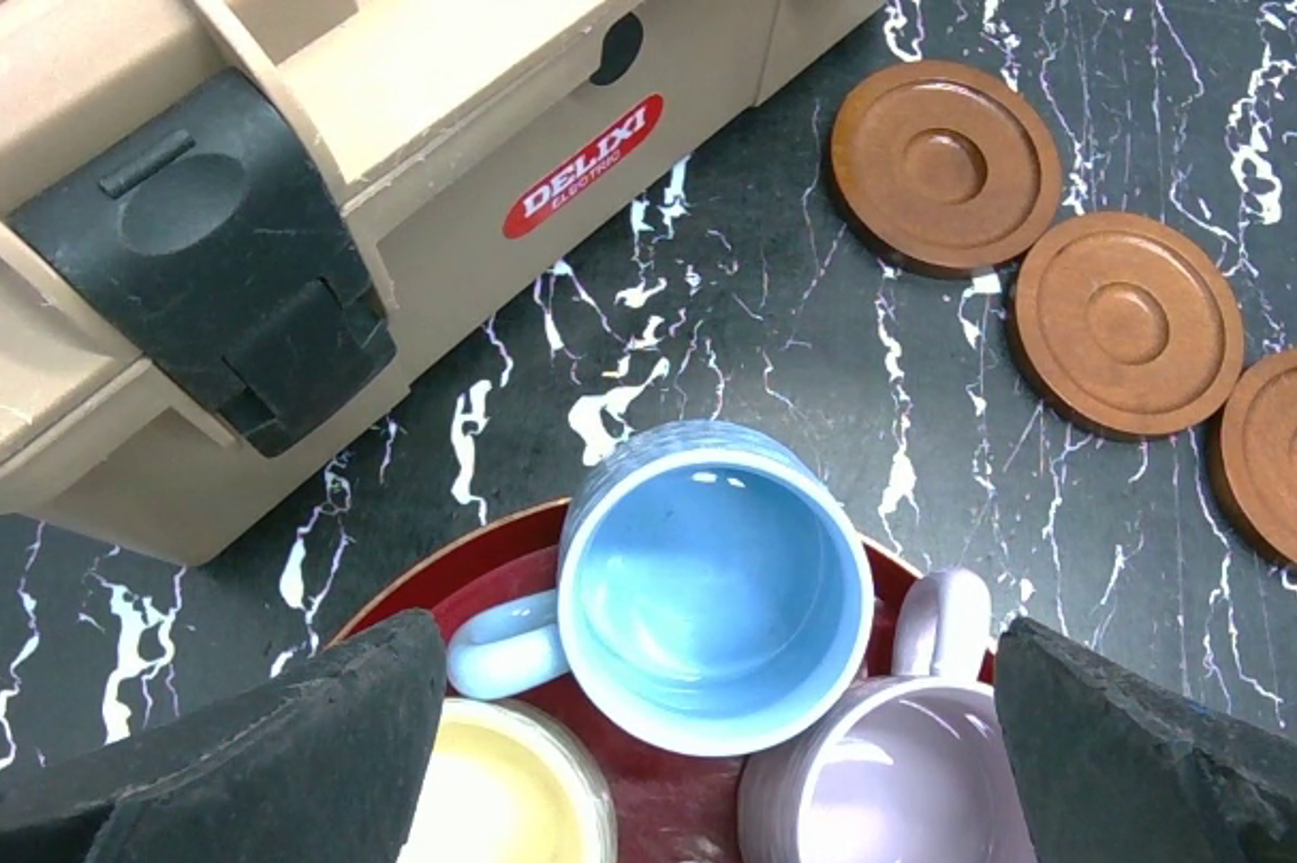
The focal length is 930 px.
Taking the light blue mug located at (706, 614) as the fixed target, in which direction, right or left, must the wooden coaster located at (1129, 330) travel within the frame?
left
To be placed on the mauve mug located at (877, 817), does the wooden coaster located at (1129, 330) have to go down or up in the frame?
down
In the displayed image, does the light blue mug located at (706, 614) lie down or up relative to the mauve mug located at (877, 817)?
up
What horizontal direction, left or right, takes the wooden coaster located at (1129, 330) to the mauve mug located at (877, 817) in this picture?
left
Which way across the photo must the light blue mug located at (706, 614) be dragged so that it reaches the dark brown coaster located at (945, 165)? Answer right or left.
right
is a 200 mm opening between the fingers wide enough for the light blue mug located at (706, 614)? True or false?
true
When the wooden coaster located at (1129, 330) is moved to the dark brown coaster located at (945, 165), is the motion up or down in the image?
up
